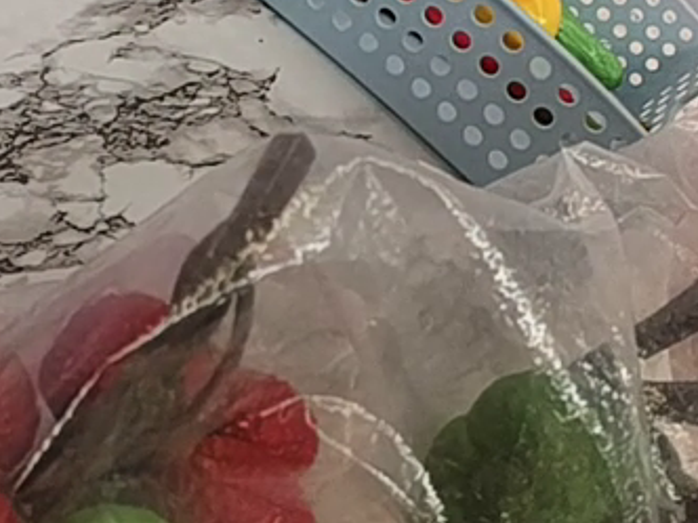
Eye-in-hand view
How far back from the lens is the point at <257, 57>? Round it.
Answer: roughly 12 inches
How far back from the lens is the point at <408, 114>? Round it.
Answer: roughly 12 inches
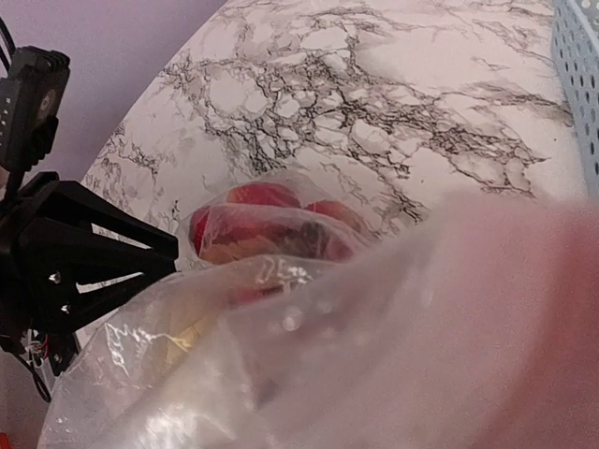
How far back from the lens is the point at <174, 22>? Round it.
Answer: roughly 19 inches
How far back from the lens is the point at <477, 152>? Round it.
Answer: roughly 8 inches
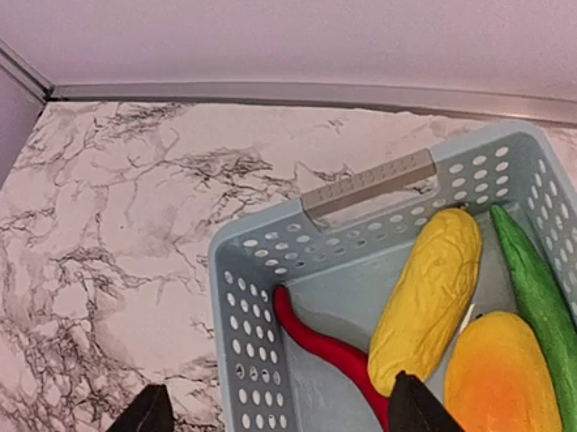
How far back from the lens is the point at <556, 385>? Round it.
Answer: roughly 8 inches
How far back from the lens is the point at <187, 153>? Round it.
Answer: roughly 17 inches
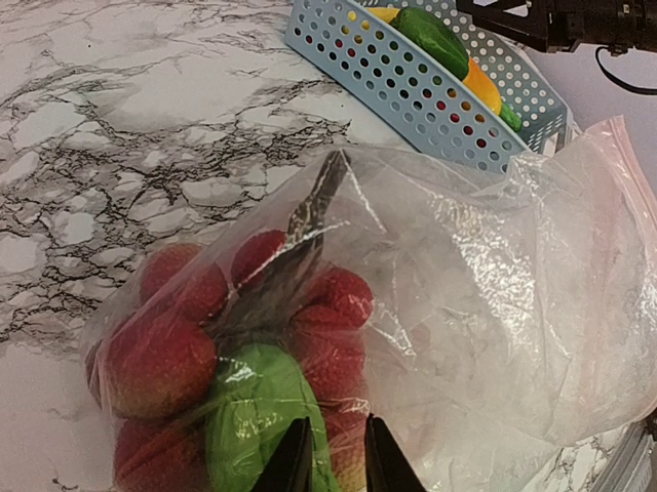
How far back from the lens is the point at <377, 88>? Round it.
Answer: roughly 11 inches
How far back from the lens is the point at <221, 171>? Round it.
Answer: roughly 9 inches
